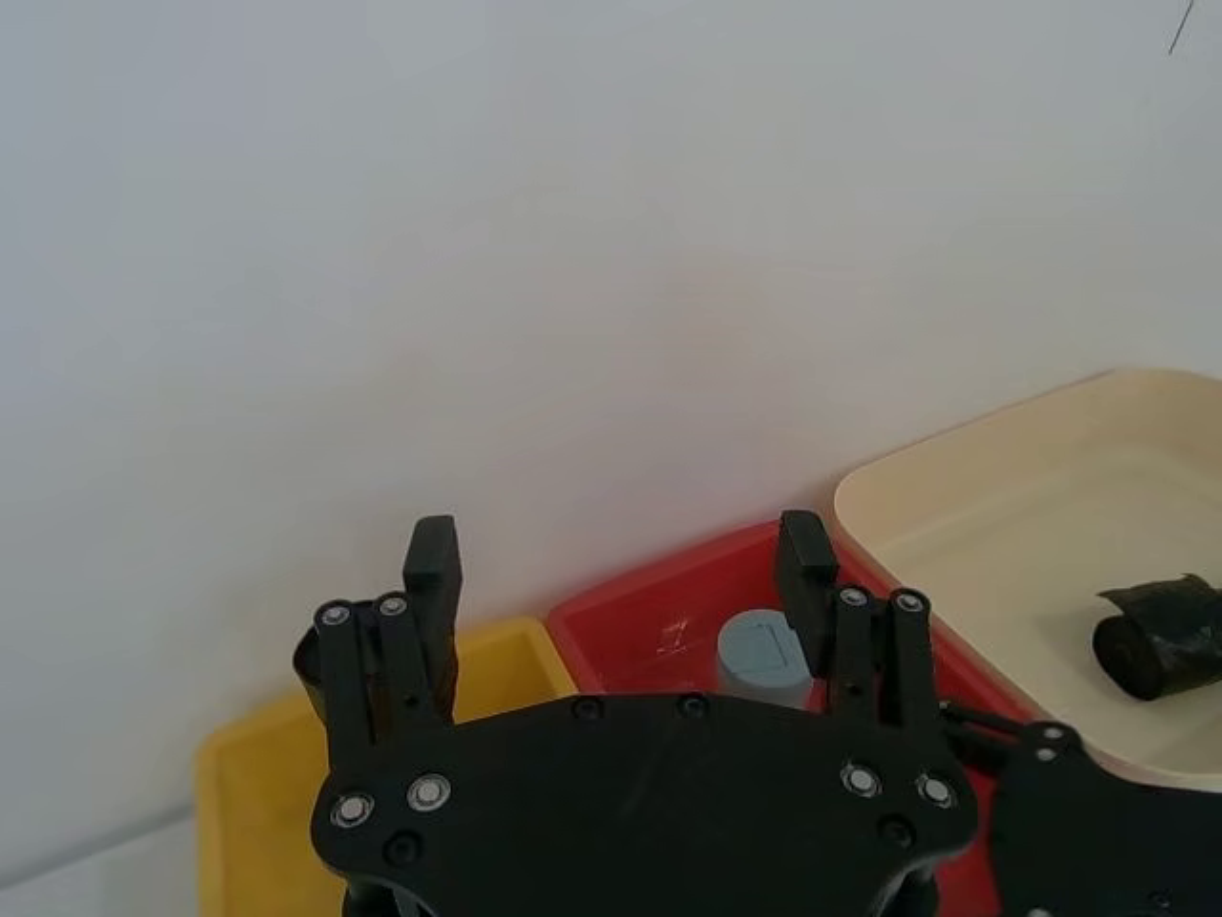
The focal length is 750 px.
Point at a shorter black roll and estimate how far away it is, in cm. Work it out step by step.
Location: (1158, 640)
Endpoints: (1157, 581), (1157, 698)
Size in the image = 698 − 581 = 117 px
True size ≈ 7.2 cm
Depth = focal length × true size / size in the image = 750 × 7.2 / 117 = 46.2 cm
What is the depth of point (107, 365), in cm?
28.6
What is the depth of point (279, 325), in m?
0.307
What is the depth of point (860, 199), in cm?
39.5
